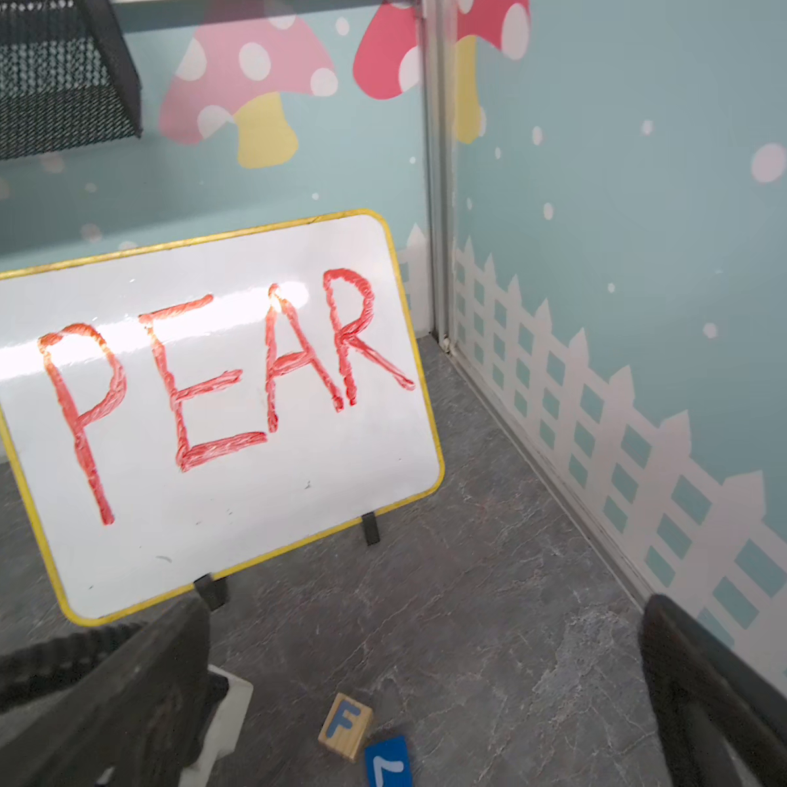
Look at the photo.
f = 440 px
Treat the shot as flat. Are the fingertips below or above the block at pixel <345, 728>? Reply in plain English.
The fingertips appear above the block at pixel <345, 728> in the shot.
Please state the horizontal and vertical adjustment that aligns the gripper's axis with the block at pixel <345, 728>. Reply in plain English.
Centering the claw on the block at pixel <345, 728> means moving it 6.0cm left and 27.0cm down.
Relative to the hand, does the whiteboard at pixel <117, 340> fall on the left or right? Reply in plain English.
For alignment with the whiteboard at pixel <117, 340>, the direction of travel is left.
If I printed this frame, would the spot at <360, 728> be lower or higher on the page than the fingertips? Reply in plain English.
The spot at <360, 728> is lower in the frame.
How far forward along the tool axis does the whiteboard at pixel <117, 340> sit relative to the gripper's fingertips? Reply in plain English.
The gripper's remaining advance to be level with the whiteboard at pixel <117, 340> is 28.5cm.
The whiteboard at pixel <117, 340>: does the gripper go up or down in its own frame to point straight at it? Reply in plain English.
In the end effector's frame, the vertical direction toward the whiteboard at pixel <117, 340> is down.
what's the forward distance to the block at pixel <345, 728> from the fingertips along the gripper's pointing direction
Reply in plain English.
To be level with the block at pixel <345, 728>, the gripper must still advance 12.1cm.
